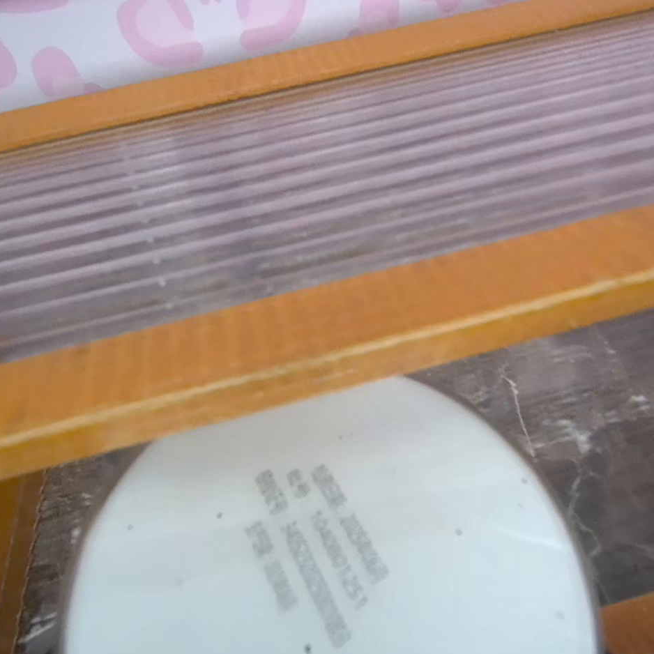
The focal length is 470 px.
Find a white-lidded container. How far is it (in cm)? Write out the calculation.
Position in the image: (330, 610)
Edges: (70, 582), (590, 582)
Size in pixels = 590 − 70 = 520 px
True size ≈ 7.2 cm
Depth = focal length × true size / size in pixels = 470 × 7.2 / 520 = 6.5 cm
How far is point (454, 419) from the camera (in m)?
0.077
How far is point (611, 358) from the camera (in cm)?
26.8
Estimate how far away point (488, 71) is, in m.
0.149
